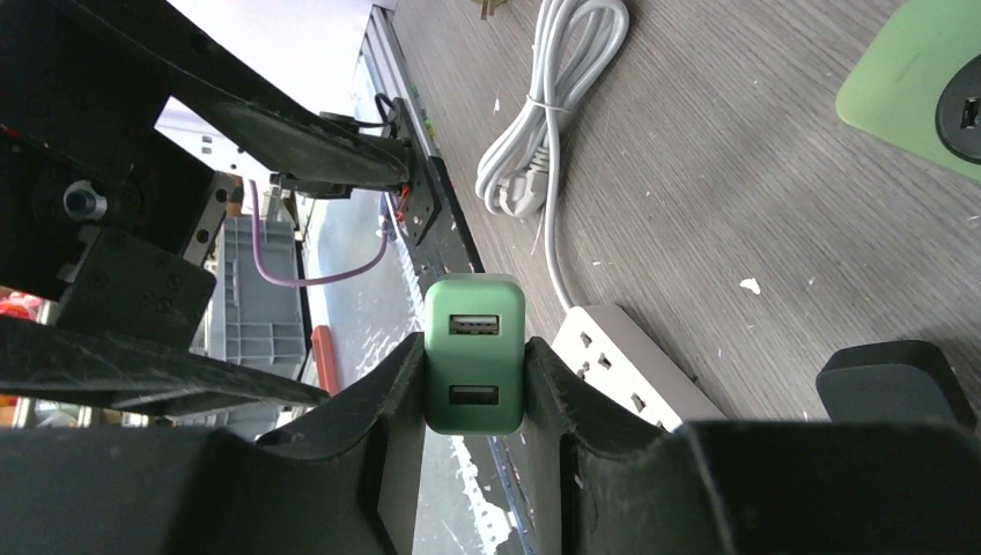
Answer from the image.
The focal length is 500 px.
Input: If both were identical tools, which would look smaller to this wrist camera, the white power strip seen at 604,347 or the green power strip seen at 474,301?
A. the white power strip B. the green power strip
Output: A.
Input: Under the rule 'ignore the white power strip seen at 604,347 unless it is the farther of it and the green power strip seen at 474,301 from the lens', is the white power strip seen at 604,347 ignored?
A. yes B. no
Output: B.
